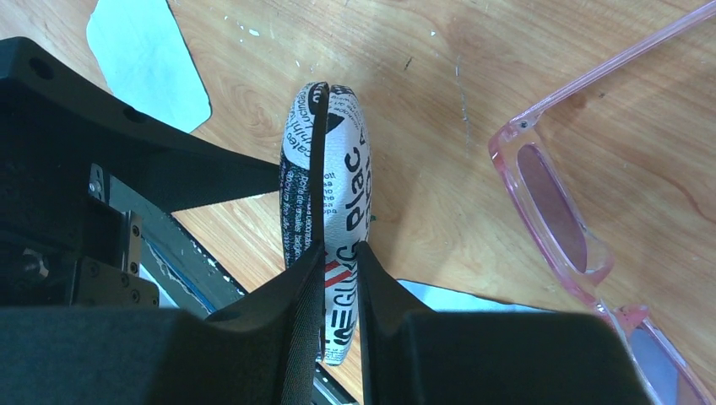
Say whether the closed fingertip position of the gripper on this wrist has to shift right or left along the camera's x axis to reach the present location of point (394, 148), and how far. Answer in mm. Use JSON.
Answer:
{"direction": "right", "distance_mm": 27}

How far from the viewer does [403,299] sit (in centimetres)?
8.6

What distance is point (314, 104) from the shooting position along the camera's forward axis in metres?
0.128

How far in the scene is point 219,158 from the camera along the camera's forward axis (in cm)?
16.8

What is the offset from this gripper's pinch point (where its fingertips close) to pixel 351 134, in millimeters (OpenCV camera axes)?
(5, -43, -19)

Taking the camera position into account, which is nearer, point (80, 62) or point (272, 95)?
point (272, 95)

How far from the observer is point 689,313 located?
0.138 m

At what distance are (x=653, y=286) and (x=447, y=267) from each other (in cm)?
8.6

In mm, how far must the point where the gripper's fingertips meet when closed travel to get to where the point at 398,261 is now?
73

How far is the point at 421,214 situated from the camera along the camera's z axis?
19.3 centimetres

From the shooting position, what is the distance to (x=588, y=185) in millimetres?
143

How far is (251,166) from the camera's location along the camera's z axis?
17.8cm

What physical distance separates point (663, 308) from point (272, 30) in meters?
0.231

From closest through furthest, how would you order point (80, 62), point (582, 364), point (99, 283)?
point (582, 364) → point (99, 283) → point (80, 62)

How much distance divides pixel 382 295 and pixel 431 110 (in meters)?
0.110

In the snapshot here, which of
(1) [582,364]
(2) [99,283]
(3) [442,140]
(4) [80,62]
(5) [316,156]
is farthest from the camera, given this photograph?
(4) [80,62]

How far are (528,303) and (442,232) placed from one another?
0.053 m

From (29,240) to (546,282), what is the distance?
0.206 meters

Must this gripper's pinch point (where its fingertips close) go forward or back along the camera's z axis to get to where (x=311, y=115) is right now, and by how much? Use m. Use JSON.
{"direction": "back", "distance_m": 0.023}

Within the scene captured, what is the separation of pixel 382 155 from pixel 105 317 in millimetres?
169

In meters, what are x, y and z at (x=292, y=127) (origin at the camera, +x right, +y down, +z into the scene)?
(-0.022, -0.025, 0.127)

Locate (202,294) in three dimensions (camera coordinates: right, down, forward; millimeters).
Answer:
(-163, 100, 386)

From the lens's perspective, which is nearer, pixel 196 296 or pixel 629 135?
pixel 629 135

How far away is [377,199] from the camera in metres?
0.207

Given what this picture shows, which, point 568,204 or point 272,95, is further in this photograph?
point 272,95

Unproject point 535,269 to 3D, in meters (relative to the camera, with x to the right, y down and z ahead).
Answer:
(0.084, 0.032, 0.167)

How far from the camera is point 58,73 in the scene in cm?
12.8
